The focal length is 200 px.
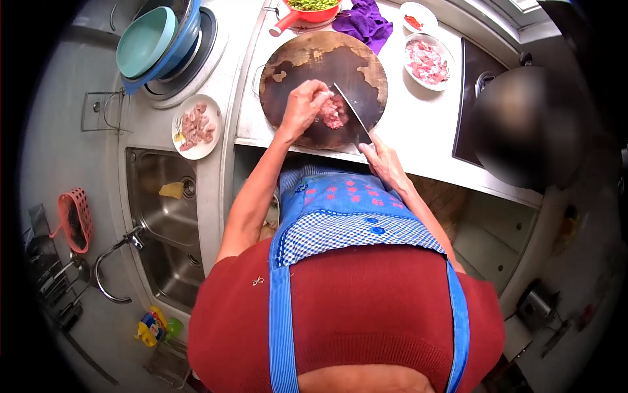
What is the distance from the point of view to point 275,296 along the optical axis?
168 millimetres

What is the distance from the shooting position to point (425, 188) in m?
1.253

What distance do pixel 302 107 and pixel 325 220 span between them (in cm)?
19.7

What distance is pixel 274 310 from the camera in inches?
6.19

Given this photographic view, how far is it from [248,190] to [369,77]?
0.392m

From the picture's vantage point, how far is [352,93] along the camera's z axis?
45.1 centimetres

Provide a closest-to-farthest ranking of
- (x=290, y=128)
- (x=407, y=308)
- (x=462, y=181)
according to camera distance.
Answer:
1. (x=407, y=308)
2. (x=290, y=128)
3. (x=462, y=181)

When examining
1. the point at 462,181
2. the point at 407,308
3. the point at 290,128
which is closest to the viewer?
the point at 407,308

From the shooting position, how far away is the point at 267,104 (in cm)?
44.9

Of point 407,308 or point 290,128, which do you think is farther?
point 290,128

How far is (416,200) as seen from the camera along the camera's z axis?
37.5cm

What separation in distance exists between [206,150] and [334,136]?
33.8 centimetres

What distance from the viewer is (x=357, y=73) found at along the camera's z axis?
43.7cm

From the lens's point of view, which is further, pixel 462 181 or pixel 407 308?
pixel 462 181

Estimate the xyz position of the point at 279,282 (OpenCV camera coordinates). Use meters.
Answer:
(-0.048, 0.085, 0.180)

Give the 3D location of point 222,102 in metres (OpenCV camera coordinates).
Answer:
(-0.279, -0.243, 0.435)

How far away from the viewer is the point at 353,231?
0.219 m

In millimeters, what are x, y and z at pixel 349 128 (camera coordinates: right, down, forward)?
(53, -163, 473)

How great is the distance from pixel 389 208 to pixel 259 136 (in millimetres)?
394

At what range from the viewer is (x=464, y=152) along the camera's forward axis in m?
0.523

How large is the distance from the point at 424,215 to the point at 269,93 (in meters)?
0.454

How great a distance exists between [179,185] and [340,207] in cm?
74.3
